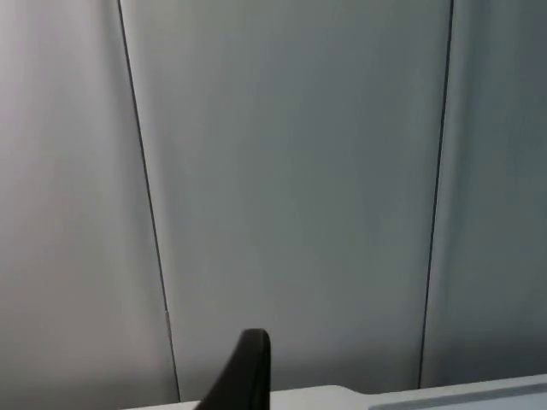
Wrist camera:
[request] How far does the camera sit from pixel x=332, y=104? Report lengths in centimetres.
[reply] Around 66.0 centimetres
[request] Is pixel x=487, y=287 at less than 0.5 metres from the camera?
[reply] No
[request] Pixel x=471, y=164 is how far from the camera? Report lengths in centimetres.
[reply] Around 71.2 centimetres
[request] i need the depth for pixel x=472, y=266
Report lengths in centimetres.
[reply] Around 78.3 centimetres
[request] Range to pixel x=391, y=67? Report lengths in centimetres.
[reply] Around 64.7 centimetres
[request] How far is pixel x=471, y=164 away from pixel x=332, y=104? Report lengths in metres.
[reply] Around 0.212 metres
